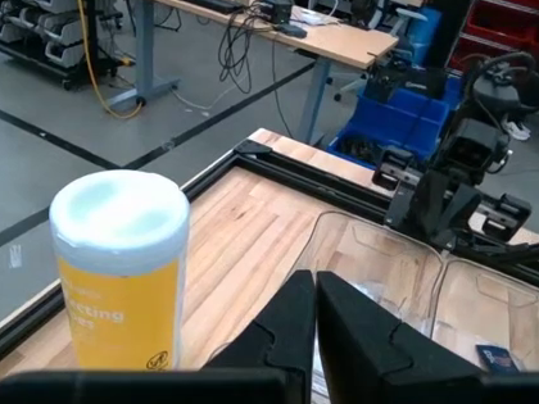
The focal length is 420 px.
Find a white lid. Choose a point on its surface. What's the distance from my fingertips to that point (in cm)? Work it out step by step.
Where the fingertips would meet: pixel (316, 292), depth ≈ 11.0 cm
White lid: pixel (119, 217), depth ≈ 31.9 cm
Ahead = object depth - fingertip depth = 31.9 - 11.0 = 20.9 cm
Right of the fingertips ≈ -13.2 cm
Down from the fingertips ≈ -2.1 cm
Straight-line distance = √(ahead² + right² + down²) = √(20.9² + (-13.2)² + (-2.1)²) = 24.8 cm
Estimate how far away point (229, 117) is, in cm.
296.5
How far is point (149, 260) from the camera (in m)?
0.313
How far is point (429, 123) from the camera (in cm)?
243.8
